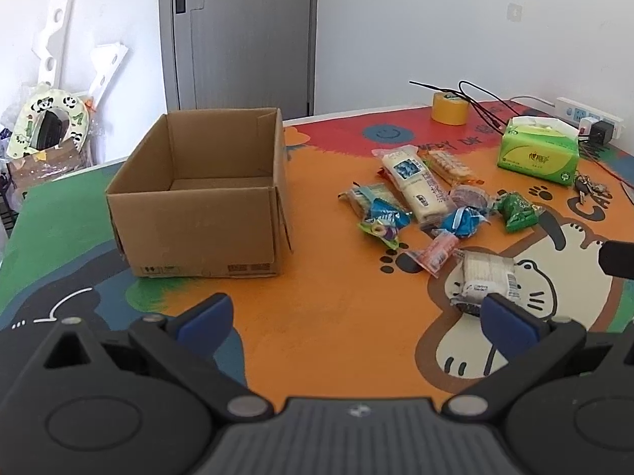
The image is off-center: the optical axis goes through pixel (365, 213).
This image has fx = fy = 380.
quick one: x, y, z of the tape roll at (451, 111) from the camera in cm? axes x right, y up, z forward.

(19.1, 19.8, 74.3)

